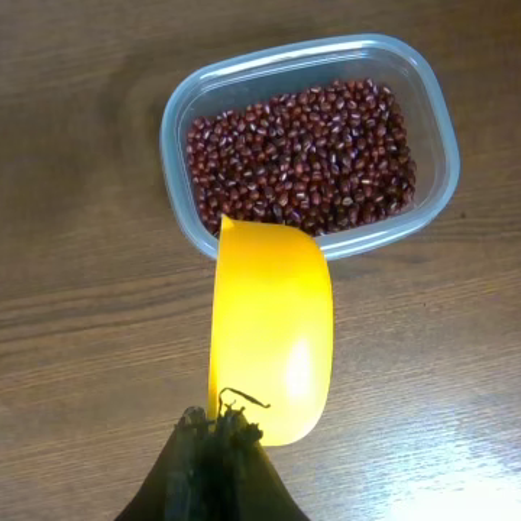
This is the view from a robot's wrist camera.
Give your best guess for how wide the bean-filled bowl located at column 307, row 143 is. I need it in centimeters. Tell me briefly.
16.2 centimetres wide.
For this image, determine the depth of the bean-filled bowl located at column 307, row 143. I need it in centimeters. Tell me briefly.
Close to 29.0 centimetres.
